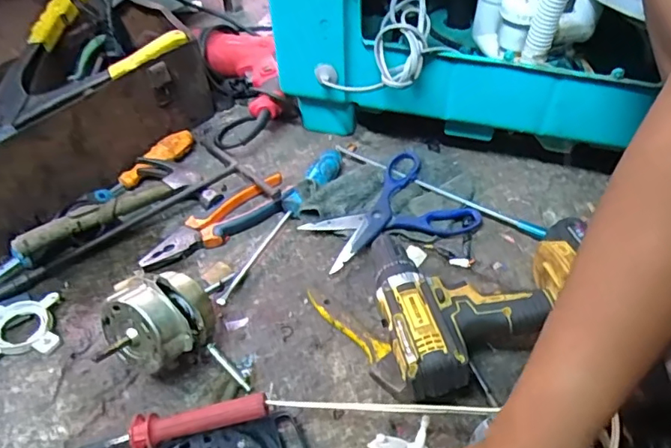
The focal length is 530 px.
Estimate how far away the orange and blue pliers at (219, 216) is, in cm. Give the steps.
Edge pixels: (138, 263), (281, 183)
True size across the line of sight ≈ 18.9 cm
Size in the image = √((281 - 138)² + (263 - 183)²) = 164 px
Distance from the camera = focal length × true size / size in the image = 530 × 18.9 / 164 = 61.1 cm
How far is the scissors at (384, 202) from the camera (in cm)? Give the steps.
Edge pixels: (302, 230), (411, 151)
True size across the line of sight ≈ 16.0 cm
Size in the image = √((411 - 302)² + (230 - 151)²) = 135 px
Distance from the camera = focal length × true size / size in the image = 530 × 16.0 / 135 = 62.8 cm
